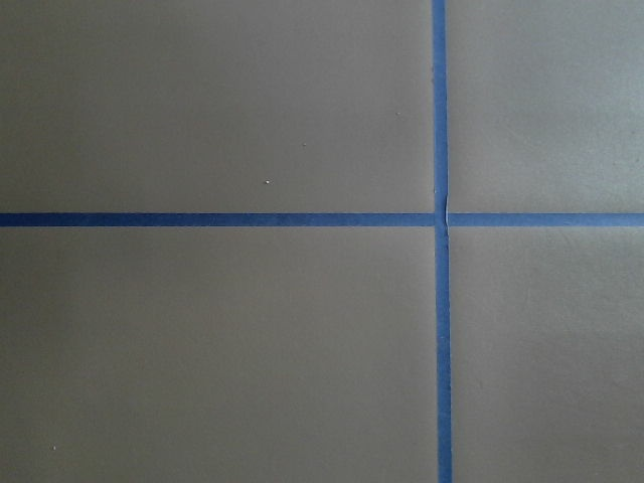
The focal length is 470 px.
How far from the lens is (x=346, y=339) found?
1.126 feet

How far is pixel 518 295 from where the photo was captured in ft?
1.138

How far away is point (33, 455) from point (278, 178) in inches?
10.37

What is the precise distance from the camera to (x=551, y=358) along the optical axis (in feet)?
1.131

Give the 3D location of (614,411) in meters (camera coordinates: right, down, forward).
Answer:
(0.212, 0.117, 0.343)

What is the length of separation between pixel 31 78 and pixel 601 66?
1.393 ft

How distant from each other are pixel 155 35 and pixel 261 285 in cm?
20.2

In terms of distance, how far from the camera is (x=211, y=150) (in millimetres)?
348

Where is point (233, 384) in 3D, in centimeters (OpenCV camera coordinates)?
(-6.3, 9.7, 34.0)

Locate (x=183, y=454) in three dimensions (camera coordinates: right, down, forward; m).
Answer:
(-0.098, 0.146, 0.338)

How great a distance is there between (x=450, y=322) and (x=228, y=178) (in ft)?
0.633

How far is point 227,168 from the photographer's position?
0.348m

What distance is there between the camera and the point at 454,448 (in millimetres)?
341

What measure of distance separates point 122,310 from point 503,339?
0.909ft

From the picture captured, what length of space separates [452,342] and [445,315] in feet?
0.066

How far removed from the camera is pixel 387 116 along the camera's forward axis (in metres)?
0.352

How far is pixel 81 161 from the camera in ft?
1.136

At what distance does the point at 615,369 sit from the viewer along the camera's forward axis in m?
0.345
